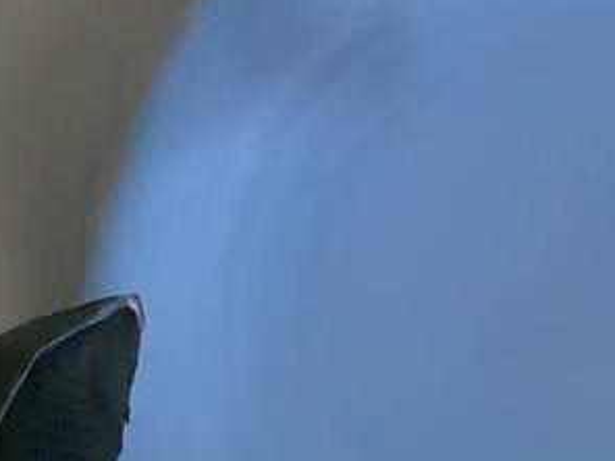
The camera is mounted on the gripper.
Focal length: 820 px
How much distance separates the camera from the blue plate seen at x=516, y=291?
16.7 centimetres
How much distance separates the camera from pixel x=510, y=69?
16.4 centimetres
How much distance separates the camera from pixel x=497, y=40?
16.3 centimetres
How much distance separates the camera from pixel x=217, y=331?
14.4 centimetres
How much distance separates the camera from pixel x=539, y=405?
16.9 centimetres
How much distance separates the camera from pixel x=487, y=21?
16.2 centimetres
